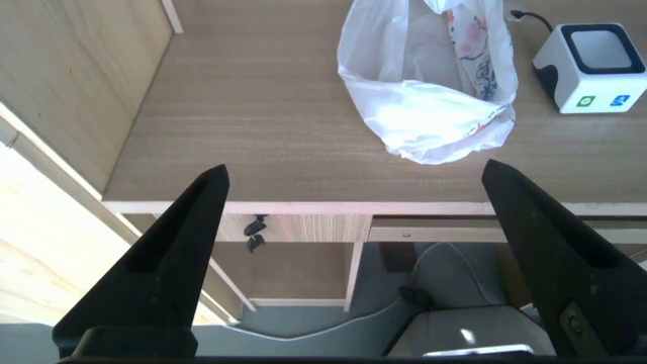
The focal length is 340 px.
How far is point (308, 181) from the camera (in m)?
0.390
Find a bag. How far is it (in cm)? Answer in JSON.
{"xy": [428, 74], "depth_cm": 48.5}
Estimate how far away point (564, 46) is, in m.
0.433
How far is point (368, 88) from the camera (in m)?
0.386
